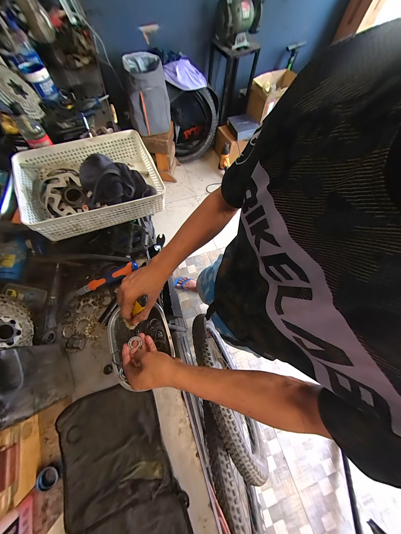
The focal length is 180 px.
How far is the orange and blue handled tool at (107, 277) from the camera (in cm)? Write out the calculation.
Edges: (79, 289), (137, 269)
Actual size across the line of sight ≈ 18.5 cm
Apparent size = √((137 - 79)² + (289 - 269)²) = 61 px
Depth = focal length · actual size / apparent size = 180 · 18.5 / 61 = 54.6 cm
